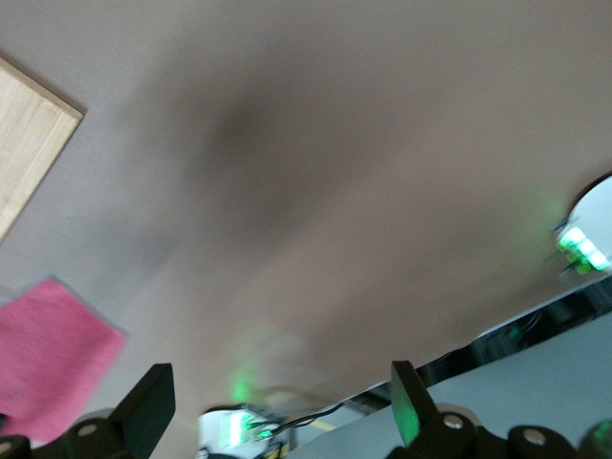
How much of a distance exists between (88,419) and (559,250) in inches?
28.82

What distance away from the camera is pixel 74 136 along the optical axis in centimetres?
47.0

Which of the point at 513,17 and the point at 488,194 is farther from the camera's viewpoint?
the point at 488,194

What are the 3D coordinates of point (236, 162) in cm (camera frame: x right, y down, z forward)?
(-9.7, -9.4, 50.2)

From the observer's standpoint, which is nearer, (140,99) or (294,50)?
(294,50)

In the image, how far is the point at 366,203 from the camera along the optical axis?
0.56 m

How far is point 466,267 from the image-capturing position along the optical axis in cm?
66.1

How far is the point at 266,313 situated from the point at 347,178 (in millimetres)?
350

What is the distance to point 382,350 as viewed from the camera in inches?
33.57

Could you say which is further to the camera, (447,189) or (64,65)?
(447,189)

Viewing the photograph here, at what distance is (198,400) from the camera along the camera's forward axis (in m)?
1.01

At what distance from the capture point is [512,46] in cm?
41.2

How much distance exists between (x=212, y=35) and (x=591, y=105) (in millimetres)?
467

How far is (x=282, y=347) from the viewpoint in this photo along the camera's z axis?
83.6 cm

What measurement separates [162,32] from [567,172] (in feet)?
1.84

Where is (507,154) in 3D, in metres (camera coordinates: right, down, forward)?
(0.273, -0.105, 0.505)

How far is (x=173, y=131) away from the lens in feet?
1.55
